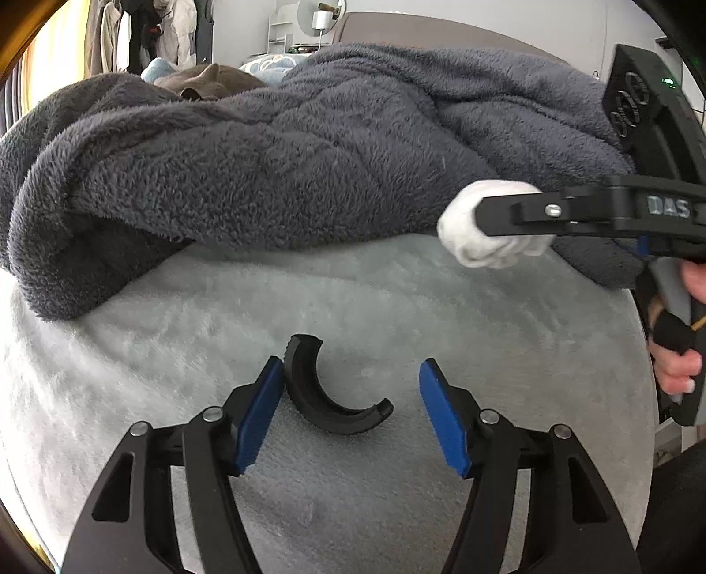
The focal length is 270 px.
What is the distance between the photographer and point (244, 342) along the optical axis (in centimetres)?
13.0

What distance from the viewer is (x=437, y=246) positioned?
0.207 meters

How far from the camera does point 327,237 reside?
0.589ft

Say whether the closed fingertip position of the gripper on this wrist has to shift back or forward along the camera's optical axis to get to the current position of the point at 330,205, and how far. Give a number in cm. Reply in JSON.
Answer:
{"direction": "forward", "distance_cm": 3.4}

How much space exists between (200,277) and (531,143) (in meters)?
0.309

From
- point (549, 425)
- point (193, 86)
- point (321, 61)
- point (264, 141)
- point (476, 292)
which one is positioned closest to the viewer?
point (549, 425)

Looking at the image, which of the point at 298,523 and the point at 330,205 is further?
the point at 330,205

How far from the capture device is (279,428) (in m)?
0.100

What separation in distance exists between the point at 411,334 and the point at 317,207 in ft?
0.306

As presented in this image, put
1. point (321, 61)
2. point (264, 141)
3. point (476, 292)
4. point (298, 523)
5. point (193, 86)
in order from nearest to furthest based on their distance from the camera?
point (298, 523) → point (264, 141) → point (476, 292) → point (193, 86) → point (321, 61)

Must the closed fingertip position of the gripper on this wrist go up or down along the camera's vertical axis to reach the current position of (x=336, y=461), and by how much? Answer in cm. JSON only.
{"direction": "down", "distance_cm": 3.1}

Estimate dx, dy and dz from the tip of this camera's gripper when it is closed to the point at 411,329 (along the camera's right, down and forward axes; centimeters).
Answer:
(3.3, -1.5, 1.4)

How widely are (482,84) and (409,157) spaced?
17.7 cm

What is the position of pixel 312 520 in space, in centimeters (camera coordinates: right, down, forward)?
(-1.4, 8.3, 7.2)

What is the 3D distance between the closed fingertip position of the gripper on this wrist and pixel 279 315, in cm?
4.7

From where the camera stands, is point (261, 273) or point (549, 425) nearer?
point (549, 425)

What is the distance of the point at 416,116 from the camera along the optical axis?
0.199 meters

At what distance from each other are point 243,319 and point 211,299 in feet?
0.094

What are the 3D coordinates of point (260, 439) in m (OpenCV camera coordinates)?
(-0.028, 0.046, 0.072)

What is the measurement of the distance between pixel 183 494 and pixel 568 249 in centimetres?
35.5

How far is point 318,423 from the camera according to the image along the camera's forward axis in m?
0.098

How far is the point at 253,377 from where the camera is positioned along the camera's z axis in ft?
0.382

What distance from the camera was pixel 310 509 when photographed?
75 millimetres

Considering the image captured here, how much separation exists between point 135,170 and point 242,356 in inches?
4.38

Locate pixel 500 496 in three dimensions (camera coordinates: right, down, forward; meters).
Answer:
(0.033, 0.046, 0.041)

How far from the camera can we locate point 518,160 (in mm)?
211
